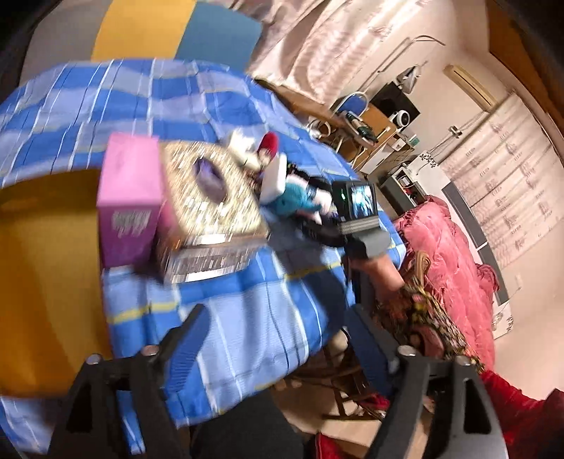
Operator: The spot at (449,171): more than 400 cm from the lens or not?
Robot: No.
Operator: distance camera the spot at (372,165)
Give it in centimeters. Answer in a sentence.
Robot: In camera coordinates, the spot at (372,165) has a depth of 223.9 cm.
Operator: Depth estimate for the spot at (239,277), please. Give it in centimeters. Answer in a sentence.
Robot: From the lens, the spot at (239,277) is about 31.4 cm away.
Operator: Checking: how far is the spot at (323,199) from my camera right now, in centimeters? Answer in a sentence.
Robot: The camera is separated from the spot at (323,199) by 50.1 cm.
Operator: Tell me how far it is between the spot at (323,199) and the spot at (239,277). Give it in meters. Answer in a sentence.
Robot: The vector from the spot at (323,199) to the spot at (239,277) has a length of 0.295 m.
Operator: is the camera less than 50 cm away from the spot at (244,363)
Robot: Yes.
